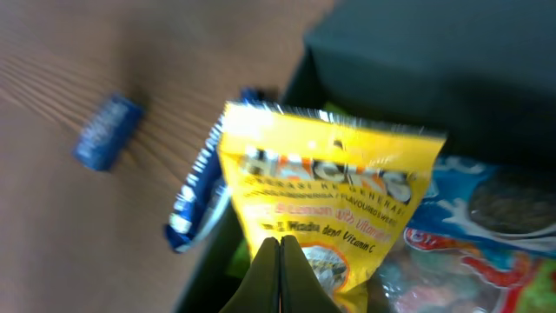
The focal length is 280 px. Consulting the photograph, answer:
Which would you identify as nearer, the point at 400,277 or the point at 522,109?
the point at 522,109

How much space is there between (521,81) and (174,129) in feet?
0.865

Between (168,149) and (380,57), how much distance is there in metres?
0.209

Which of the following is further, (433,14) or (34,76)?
(34,76)

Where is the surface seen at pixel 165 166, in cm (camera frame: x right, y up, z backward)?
(-10.6, -1.1, -27.2)

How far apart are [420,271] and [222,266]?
0.392 ft

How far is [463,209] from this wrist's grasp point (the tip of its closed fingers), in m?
0.114

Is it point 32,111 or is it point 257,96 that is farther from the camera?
point 32,111

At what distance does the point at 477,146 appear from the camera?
0.173 m

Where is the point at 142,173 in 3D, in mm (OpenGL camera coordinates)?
(-131, -18, -278)

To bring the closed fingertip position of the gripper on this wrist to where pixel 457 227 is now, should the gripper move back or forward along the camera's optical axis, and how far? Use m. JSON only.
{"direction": "forward", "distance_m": 0.055}

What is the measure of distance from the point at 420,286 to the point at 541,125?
0.106m

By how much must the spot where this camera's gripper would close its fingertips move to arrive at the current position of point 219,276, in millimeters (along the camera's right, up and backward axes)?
(-35, -41, -82)

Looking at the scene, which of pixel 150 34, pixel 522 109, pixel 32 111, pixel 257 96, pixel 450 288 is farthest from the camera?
pixel 32 111

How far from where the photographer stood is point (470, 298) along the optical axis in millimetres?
154

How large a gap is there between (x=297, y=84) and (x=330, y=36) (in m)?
0.033

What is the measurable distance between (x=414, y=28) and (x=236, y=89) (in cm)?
16.0

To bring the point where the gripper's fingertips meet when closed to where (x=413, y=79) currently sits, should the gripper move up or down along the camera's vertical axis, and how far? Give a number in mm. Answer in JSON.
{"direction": "up", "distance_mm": 75}

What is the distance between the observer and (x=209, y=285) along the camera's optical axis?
16.9 centimetres

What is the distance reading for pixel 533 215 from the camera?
137mm

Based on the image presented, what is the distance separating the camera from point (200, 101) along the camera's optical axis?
28.1cm

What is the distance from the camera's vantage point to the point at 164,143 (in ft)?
0.919

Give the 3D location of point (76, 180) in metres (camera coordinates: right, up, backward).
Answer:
(-0.215, -0.027, -0.303)

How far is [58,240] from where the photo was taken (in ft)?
0.945

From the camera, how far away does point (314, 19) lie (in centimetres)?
26.7

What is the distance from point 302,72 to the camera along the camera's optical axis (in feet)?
0.570

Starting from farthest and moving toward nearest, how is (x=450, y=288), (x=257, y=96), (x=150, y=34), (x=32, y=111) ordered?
(x=32, y=111)
(x=150, y=34)
(x=257, y=96)
(x=450, y=288)
